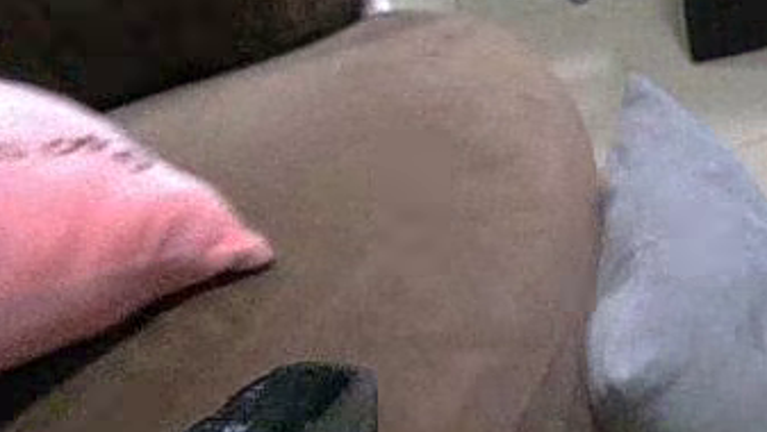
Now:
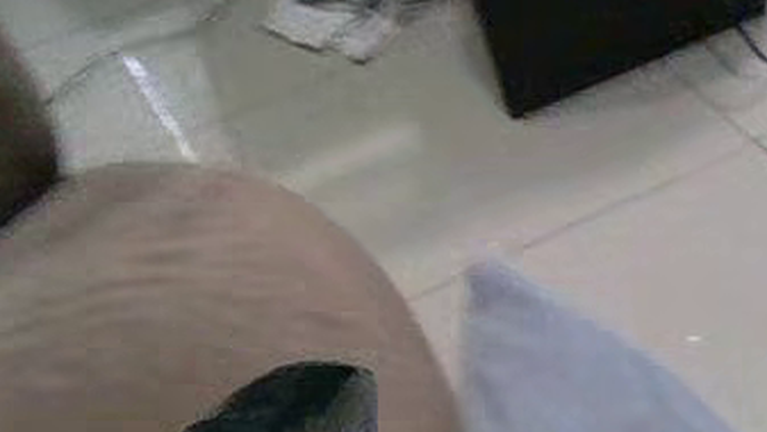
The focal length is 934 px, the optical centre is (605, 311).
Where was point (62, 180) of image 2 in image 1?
[364, 19]
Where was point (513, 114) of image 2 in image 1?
[693, 60]
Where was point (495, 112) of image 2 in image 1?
[678, 56]
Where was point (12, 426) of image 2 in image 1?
[334, 131]
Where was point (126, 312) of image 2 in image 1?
[406, 86]
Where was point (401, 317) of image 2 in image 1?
[577, 123]
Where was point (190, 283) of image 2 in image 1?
[447, 76]
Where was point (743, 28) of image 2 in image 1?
out of view
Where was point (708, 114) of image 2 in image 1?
out of view
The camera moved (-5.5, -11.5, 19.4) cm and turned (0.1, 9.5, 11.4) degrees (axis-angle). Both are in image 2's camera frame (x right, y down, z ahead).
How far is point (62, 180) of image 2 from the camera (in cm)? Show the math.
Same point in image 1: (364, 19)
Lens distortion: small
Corrected for the turn = (364, 19) rotated by (-0.1, -9.5, -11.4) degrees = (133, 75)
Disparity in y = 75 − 180 = -105 px
Pixels from centre = 75 − 311 = -236 px
Depth = (focal length × move down − pixels from centre × move ahead) / disparity = (934 × (-11.5) − (-236) × 19.4) / (-105) = (-10741 − (-4578.4)) / (-105) = -6162.6 / (-105) = 58.7 cm
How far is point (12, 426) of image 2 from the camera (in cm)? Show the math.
Same point in image 1: (334, 131)
Lens distortion: small
Corrected for the turn = (334, 131) rotated by (-0.1, -9.5, -11.4) degrees = (124, 197)
Disparity in y = 197 − 426 = -229 px
Pixels from centre = 197 − 311 = -114 px
Depth = (focal length × move down − pixels from centre × move ahead) / disparity = (934 × (-11.5) − (-114) × 19.4) / (-229) = (-10741 − (-2211.6)) / (-229) = -8529.4 / (-229) = 37.2 cm
